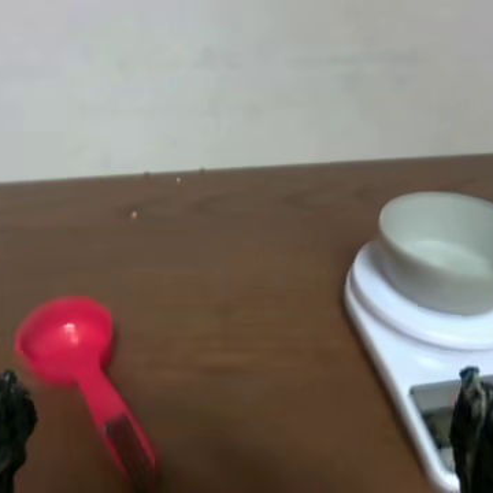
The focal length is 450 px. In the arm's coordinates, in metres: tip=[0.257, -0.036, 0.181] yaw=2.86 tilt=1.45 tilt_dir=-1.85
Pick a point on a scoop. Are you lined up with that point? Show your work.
Scoop: at (67, 343)
Going straight down, the gripper lands: below the image
Error right in the image ~ -0.134 m
Error up in the image ~ 0.180 m
Image right, in the arm's axes = (cos(yaw), sin(yaw)) = (cos(2.86), sin(2.86)) = (-0.961, 0.278)
Image up, in the arm's axes = (-sin(yaw), cos(yaw)) = (-0.278, -0.961)
Move = error right * image right + error up * image up = -0.134 * (-0.961, 0.278) + 0.180 * (-0.278, -0.961) = (0.079, -0.210) m
Goal = tip + move = (0.257, -0.036) + (0.079, -0.210) = (0.336, -0.246) m
Length of the move = sqrt(0.079**2 + (-0.210)**2) = 0.224 m
Lined up (within 0.02 m)? 0.224 >= 0.02, so no
